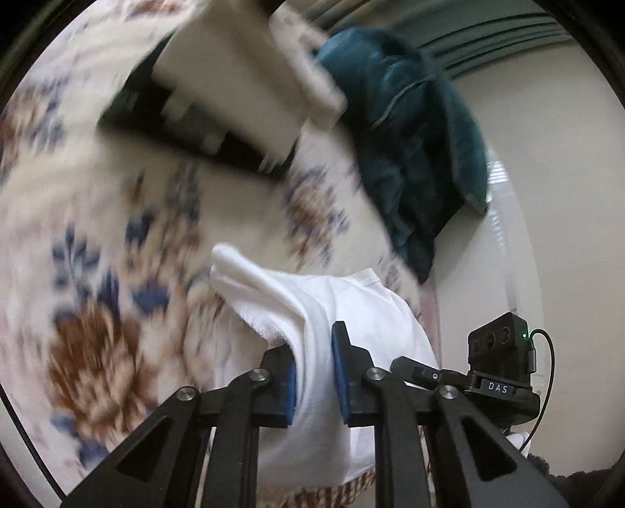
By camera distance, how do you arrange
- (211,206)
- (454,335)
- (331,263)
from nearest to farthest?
(211,206) → (331,263) → (454,335)

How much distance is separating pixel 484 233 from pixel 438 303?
385mm

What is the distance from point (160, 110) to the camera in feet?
0.695

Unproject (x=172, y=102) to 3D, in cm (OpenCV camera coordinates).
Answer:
(-17.9, -20.6, 21.1)

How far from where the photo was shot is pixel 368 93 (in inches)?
21.22

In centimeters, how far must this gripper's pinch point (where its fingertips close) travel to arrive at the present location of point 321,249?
32.8

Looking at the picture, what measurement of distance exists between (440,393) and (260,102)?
333 mm

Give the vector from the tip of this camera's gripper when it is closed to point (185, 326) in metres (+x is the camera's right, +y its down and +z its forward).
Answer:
(-0.147, 0.035, 0.111)

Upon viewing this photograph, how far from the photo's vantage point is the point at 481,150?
67.1 centimetres

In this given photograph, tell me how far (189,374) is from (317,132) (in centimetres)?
56.3

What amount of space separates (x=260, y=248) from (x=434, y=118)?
0.786 metres

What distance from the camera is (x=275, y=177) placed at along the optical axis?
0.398 metres

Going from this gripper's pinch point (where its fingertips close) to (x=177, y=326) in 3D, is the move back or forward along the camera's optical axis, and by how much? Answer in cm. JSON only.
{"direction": "forward", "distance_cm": 10.3}

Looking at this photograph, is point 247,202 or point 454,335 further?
point 454,335

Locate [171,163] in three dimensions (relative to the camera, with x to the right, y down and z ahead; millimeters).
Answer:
(-189, -134, 257)

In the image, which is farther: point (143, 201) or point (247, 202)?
point (247, 202)

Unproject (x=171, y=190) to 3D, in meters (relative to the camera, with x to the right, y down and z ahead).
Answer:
(-0.181, -0.095, 0.255)

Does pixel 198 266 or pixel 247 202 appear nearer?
pixel 198 266

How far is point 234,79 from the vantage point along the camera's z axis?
210 mm

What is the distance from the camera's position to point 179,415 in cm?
5.4

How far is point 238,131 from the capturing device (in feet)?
0.917

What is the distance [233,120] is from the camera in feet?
0.849

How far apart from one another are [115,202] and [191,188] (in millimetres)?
107

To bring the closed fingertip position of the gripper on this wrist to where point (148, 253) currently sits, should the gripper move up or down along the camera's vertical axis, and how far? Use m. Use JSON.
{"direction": "up", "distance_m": 0.049}

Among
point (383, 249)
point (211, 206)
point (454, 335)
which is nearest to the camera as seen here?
point (211, 206)

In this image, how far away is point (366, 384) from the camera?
0.077 meters

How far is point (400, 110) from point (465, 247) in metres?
0.660
